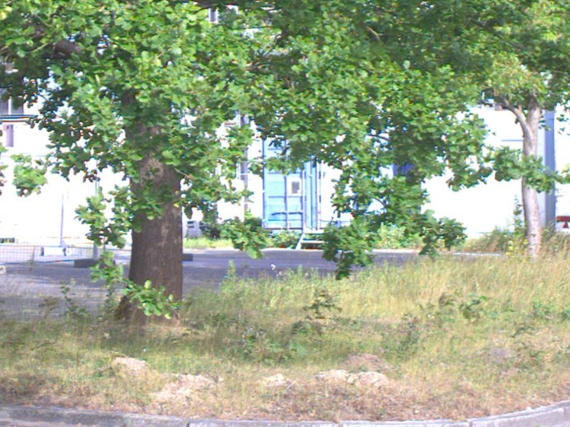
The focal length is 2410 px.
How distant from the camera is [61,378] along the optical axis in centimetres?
1651

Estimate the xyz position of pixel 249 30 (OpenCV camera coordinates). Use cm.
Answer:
(-23, -117, 1555)

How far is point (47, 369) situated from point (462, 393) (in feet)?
9.75

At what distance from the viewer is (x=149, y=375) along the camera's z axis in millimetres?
16278

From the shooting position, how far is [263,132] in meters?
14.8

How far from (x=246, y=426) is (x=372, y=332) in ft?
17.8

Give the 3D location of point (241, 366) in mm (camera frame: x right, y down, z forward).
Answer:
(-300, 1049, 16588)

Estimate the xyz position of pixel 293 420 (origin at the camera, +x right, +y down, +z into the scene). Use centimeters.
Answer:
(6, 131, 1535)

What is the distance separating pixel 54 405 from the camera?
1595 cm

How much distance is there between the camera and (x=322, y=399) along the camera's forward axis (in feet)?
51.3

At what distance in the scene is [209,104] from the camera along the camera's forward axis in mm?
13612

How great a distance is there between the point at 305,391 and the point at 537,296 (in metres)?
8.50

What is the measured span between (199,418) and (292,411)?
60cm

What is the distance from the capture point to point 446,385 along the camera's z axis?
16.5 meters

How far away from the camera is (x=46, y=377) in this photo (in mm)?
16545

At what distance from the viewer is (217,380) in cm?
1631

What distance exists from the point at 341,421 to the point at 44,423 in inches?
77.2

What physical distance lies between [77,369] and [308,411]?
2063 millimetres
